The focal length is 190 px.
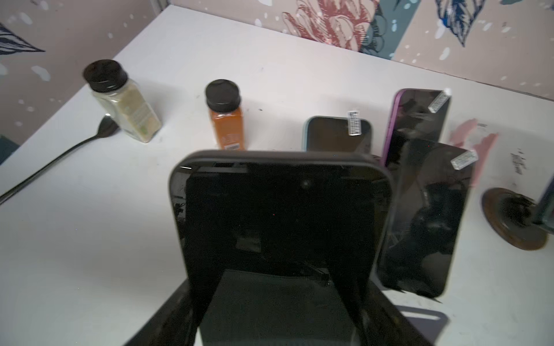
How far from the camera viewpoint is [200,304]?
80 mm

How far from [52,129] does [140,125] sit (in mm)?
161

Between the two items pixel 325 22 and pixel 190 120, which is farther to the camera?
pixel 325 22

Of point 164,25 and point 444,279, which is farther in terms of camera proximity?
point 164,25

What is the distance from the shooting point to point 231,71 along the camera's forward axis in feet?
1.355

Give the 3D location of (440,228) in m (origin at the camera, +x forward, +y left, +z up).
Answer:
(0.198, -0.167, -0.057)

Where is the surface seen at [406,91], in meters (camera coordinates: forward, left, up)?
(0.222, -0.149, 0.082)

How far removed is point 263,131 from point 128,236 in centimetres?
24.2

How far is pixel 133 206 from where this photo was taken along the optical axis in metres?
0.268

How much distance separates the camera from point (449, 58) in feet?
1.599

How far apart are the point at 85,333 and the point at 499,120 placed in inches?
29.86

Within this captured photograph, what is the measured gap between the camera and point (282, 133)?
13.81 inches

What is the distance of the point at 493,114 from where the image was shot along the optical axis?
42.5 cm

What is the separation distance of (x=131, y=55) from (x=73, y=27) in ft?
0.329

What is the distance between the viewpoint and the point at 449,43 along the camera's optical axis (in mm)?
467

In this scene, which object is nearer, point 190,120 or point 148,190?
point 148,190

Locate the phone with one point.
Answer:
(278,221)

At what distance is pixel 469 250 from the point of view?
28.2cm
